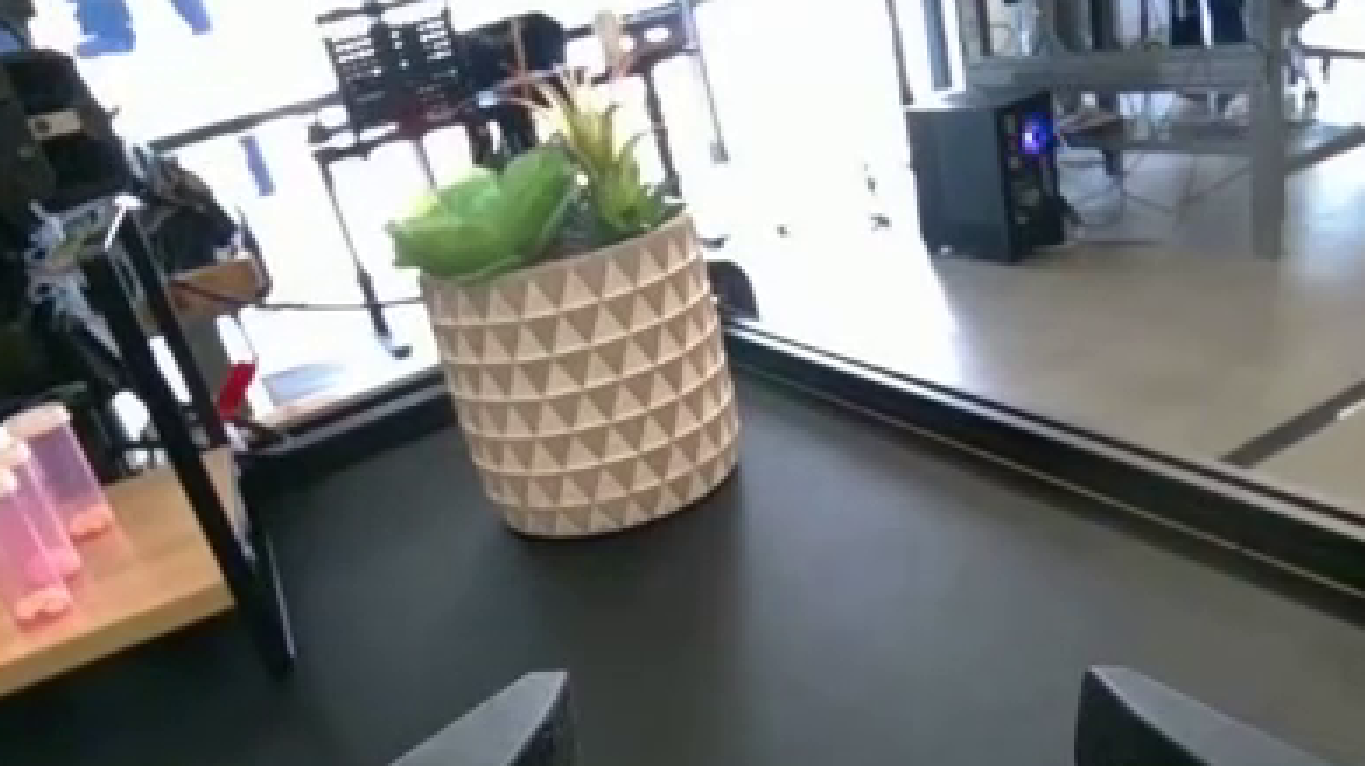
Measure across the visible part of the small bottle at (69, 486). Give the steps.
True size: about 6.4 cm
Edge pixels: (32, 412), (94, 537)
Apparent size = sqrt((94 - 32)^2 + (537 - 412)^2) = 140 px
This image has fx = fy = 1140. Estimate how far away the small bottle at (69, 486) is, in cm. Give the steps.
Depth = focal length * true size / apparent size = 1140 * 6.4 / 140 = 52.1 cm
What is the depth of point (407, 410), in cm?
70.6
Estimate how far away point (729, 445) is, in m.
0.55
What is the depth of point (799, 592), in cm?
44.4
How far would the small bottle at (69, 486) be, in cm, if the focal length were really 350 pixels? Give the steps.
Depth = focal length * true size / apparent size = 350 * 6.4 / 140 = 16.0 cm
